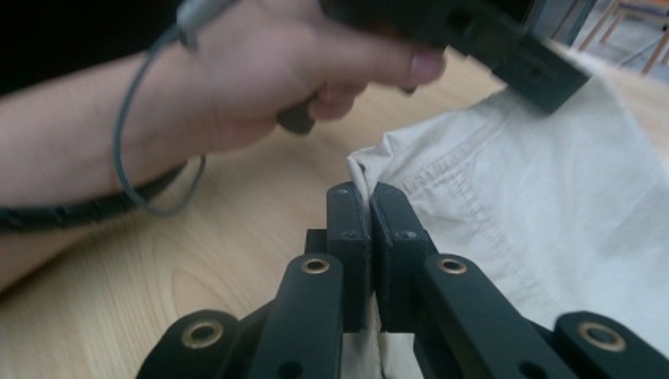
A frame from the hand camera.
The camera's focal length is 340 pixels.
> Which sits closer to the camera, the spot at pixel [523, 362] or the spot at pixel [456, 19], in this frame?
A) the spot at pixel [456, 19]
B) the spot at pixel [523, 362]
B
> Which sits closer to the camera, the spot at pixel [324, 87] or the spot at pixel [264, 168], in this frame?
A) the spot at pixel [324, 87]
B) the spot at pixel [264, 168]
A
> What's the depth of the spot at pixel [125, 89] in this frame?
A) 85 mm
B) 147 mm
B
> From this vantage point, how far off is the spot at pixel [565, 89]?
A) 150 mm
B) 101 mm
C) 68 mm
A
> Quick sanity check: the spot at pixel [631, 321] more than 300 mm out from the camera?
A) No
B) Yes
A
> Find the real distance, not the image one, between the spot at pixel [565, 89] and the spot at pixel [456, 19].
A) 31 mm
B) 15 mm
C) 65 mm
D) 135 mm
C
